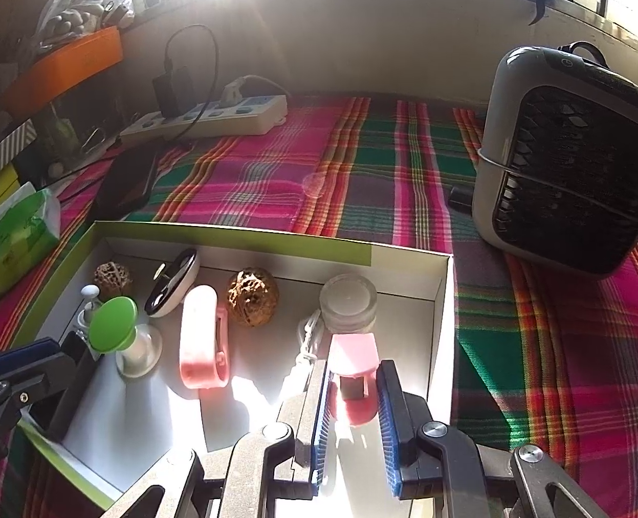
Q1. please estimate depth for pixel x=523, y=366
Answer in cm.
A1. 12.7 cm

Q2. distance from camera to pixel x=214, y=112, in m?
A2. 0.347 m

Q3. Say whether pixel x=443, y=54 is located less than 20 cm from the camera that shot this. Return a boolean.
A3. false

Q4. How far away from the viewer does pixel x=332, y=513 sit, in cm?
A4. 9.3 cm

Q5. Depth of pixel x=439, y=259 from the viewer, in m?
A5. 0.136 m

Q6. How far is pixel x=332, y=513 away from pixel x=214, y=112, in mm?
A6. 402 mm

